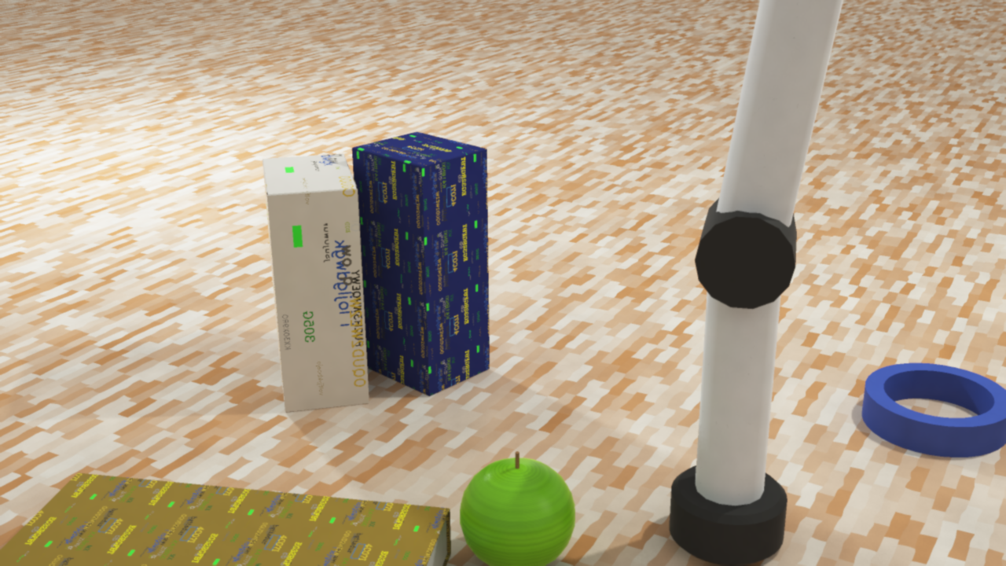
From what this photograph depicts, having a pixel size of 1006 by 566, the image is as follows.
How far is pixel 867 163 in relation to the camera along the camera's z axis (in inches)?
58.89

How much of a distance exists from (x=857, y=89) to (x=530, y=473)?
4.724ft

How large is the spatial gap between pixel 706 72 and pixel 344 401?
1.351 m

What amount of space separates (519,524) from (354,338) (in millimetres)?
261

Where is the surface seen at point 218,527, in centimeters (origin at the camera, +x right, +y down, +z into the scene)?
(-16.4, 14.2, 67.0)

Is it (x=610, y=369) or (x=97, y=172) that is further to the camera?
(x=97, y=172)

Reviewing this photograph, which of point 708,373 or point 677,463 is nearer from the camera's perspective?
point 708,373

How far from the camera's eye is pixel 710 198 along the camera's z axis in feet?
4.468

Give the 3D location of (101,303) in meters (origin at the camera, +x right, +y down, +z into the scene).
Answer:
(-0.372, 0.019, 1.074)

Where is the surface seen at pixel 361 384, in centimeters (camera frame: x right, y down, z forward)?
(-10.7, 7.6, 87.5)

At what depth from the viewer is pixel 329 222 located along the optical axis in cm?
82.4

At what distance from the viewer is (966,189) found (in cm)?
139.0

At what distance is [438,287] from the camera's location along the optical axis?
869 mm

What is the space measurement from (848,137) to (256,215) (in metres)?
0.831

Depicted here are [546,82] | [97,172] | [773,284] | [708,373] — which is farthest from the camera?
[546,82]

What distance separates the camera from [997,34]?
7.894 feet

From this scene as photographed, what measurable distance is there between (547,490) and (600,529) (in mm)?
81

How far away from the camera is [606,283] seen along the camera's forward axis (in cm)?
111.2

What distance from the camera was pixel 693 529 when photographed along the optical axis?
0.685m

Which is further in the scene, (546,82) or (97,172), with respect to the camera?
(546,82)

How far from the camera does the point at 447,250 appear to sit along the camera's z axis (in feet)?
2.841

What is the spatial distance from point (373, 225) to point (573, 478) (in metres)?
0.250

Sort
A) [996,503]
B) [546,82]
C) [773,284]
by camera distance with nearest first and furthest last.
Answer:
[773,284], [996,503], [546,82]
